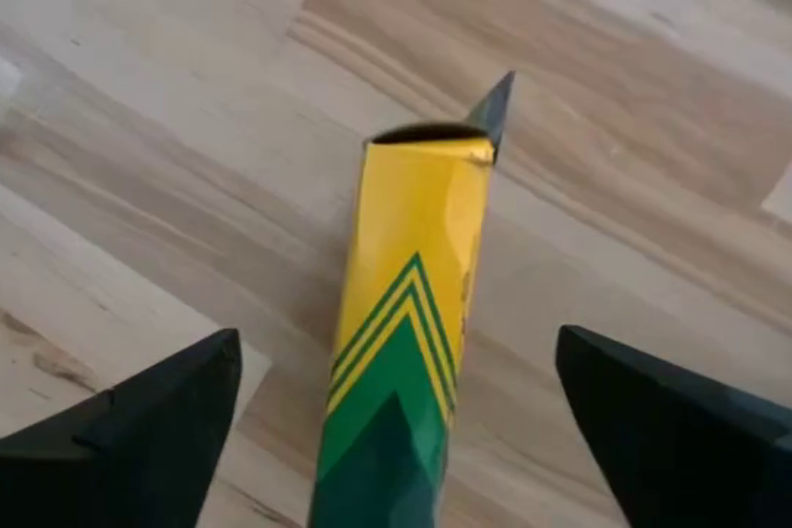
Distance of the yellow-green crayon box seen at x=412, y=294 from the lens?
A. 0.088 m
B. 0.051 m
A.
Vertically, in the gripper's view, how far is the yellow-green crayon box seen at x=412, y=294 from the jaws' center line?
0.020 m up.
